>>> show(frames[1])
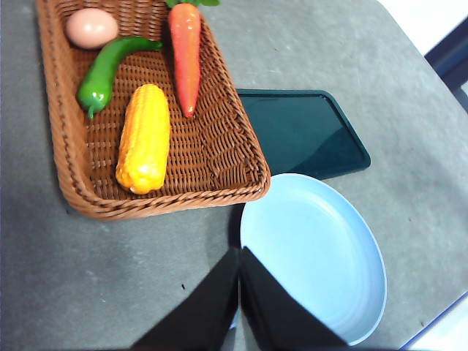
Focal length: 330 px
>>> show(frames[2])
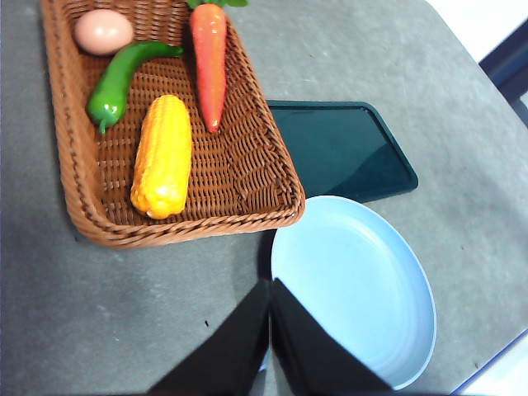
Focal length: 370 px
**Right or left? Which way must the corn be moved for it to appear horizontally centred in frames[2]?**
right

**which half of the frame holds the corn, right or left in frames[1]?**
left

